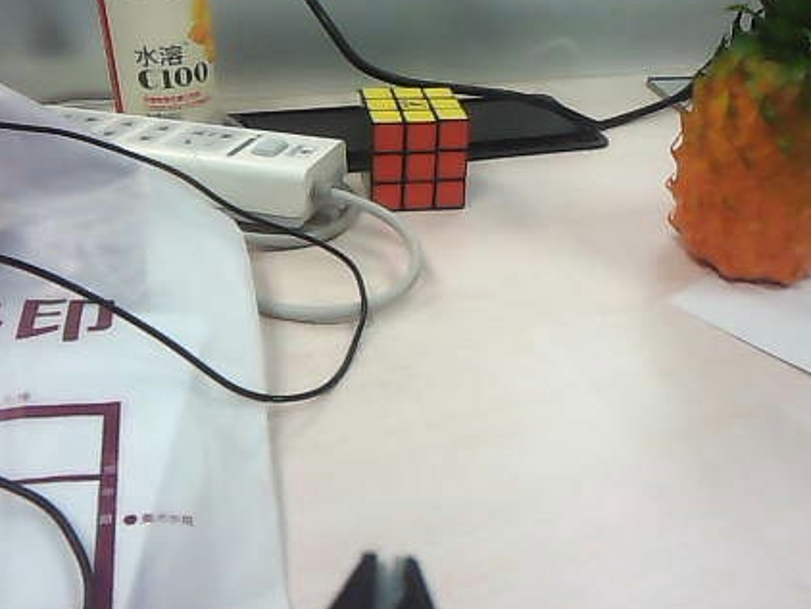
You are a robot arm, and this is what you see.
[request] what side of the gripper is the pineapple on, horizontally speaking, in this image?
[reply] right
[request] Does going left move the gripper toward the power strip?
[reply] yes
[request] moving the gripper 700 mm forward: do the fingertips end up short of the pineapple?
[reply] no
